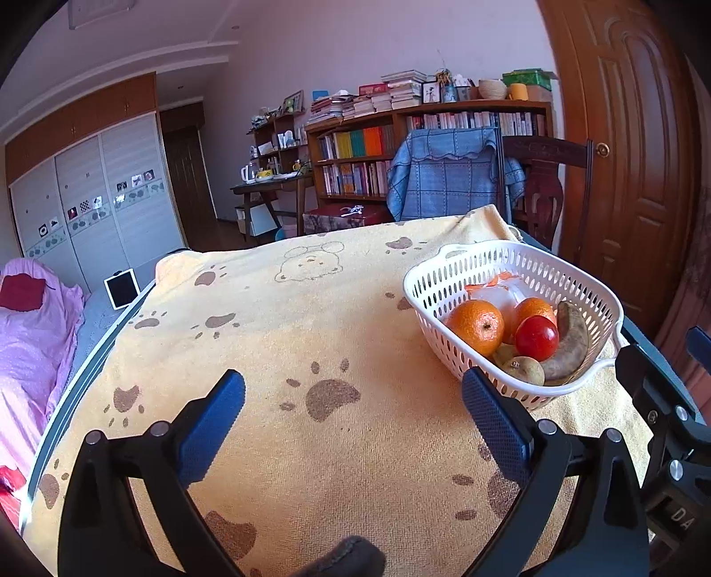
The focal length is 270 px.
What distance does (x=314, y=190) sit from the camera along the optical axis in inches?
82.34

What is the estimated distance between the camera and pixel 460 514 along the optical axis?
11.6 centimetres

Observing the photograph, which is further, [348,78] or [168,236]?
[168,236]

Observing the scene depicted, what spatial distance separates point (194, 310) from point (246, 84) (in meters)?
3.518

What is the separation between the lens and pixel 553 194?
775mm

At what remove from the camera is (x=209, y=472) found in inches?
6.00

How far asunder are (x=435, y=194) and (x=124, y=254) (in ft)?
11.578

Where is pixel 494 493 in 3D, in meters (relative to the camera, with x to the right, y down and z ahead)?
(0.090, 0.128, 0.121)

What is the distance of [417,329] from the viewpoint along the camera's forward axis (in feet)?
0.863

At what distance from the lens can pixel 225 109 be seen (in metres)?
3.067

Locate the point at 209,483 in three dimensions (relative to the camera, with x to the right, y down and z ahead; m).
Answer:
(-0.107, 0.141, 0.145)

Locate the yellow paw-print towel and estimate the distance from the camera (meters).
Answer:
(289,337), 0.275 meters

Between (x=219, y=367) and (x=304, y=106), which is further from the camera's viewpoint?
(x=304, y=106)

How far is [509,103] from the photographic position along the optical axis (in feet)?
2.664

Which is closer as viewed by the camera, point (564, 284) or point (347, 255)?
point (564, 284)

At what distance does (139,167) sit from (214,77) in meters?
2.051

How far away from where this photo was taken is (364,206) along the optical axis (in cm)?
158.5

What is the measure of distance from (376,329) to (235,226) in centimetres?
425.6
